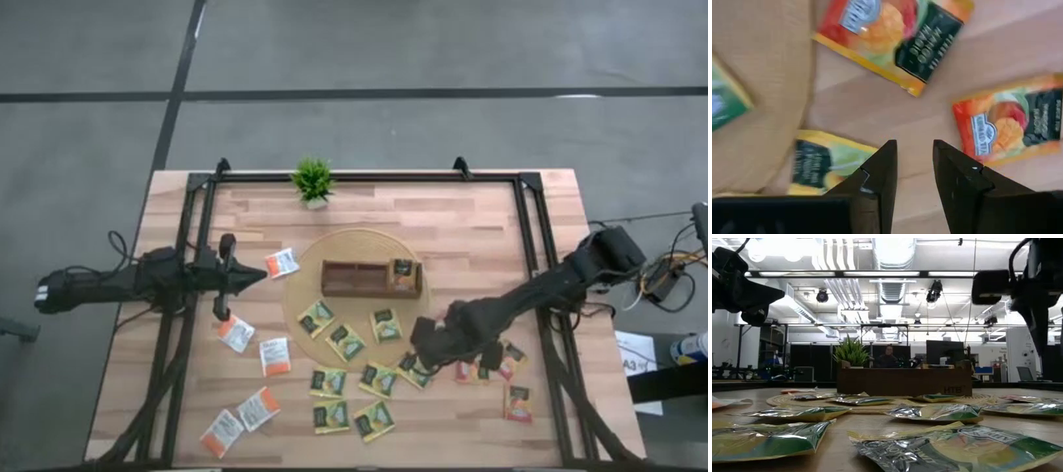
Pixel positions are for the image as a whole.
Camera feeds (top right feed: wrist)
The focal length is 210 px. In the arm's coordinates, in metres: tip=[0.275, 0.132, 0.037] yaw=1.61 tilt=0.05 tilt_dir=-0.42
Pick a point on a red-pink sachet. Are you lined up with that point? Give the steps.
Red-pink sachet: at (1009, 126)
Going straight down, the gripper lands at: (915, 114)
Offset right in the image ~ 0.068 m
Offset up in the image ~ -0.008 m
Image right, in the arm's axes = (cos(yaw), sin(yaw)) = (cos(1.61), sin(1.61)) = (-0.039, 0.999)
Image up, in the arm's axes = (-sin(yaw), cos(yaw)) = (-0.999, -0.039)
Move = offset right * image right + offset up * image up = 0.068 * (-0.039, 0.999) + (-0.008) * (-0.999, -0.039) = (0.005, 0.068) m
Goal = tip + move = (0.275, 0.132) + (0.005, 0.068) = (0.280, 0.200) m
Length of the move = sqrt(0.005**2 + 0.068**2) = 0.068 m
Lined up (within 0.02 m)? 0.068 >= 0.02, so no
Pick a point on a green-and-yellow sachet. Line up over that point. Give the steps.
Green-and-yellow sachet: at (822, 165)
Going straight down, the gripper lands at: (915, 114)
Offset right in the image ~ -0.072 m
Offset up in the image ~ -0.041 m
Image right, in the arm's axes = (cos(yaw), sin(yaw)) = (cos(1.61), sin(1.61)) = (-0.039, 0.999)
Image up, in the arm's axes = (-sin(yaw), cos(yaw)) = (-0.999, -0.039)
Move = offset right * image right + offset up * image up = -0.072 * (-0.039, 0.999) + (-0.041) * (-0.999, -0.039) = (0.044, -0.070) m
Goal = tip + move = (0.275, 0.132) + (0.044, -0.070) = (0.319, 0.062) m
Length of the move = sqrt(0.044**2 + (-0.070)**2) = 0.083 m
Lined up before moving (within 0.02 m)? 0.083 >= 0.02, so no
